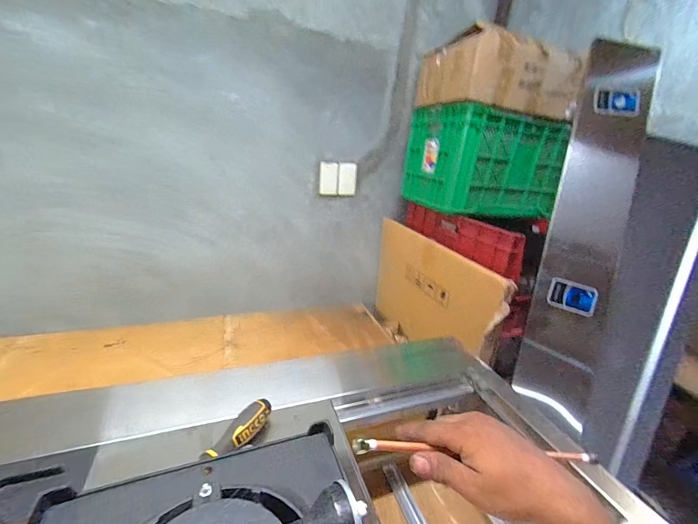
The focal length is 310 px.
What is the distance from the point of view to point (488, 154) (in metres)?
0.920

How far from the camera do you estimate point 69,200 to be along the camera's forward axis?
0.952 metres

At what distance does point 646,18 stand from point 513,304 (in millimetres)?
1493

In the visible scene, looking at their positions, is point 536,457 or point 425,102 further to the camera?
point 425,102

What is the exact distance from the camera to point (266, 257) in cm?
118.2

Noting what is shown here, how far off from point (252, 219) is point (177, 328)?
0.468m

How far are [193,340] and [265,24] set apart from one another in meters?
0.992

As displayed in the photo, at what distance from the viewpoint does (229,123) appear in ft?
3.202

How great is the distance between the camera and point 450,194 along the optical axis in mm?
960

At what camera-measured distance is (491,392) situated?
57.6cm

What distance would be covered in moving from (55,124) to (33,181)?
182 mm

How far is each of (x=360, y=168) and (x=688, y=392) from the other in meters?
1.755

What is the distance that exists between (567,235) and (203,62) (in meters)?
1.256

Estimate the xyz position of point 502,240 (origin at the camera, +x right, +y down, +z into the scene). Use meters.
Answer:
(0.419, -0.061, 0.857)

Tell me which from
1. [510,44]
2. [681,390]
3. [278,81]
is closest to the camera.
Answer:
[510,44]

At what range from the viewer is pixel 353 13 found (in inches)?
40.33

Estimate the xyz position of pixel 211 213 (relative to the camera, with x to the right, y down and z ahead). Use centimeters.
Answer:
(-46.6, -16.6, 106.3)

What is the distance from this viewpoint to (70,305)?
3.555ft

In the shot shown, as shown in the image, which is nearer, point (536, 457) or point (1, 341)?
point (536, 457)

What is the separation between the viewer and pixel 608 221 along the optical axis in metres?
0.909

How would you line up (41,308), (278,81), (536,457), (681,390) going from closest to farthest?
(536,457), (278,81), (41,308), (681,390)

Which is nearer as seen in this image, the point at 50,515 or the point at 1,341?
the point at 50,515

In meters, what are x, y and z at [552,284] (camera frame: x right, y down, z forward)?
(0.582, 0.065, 0.897)
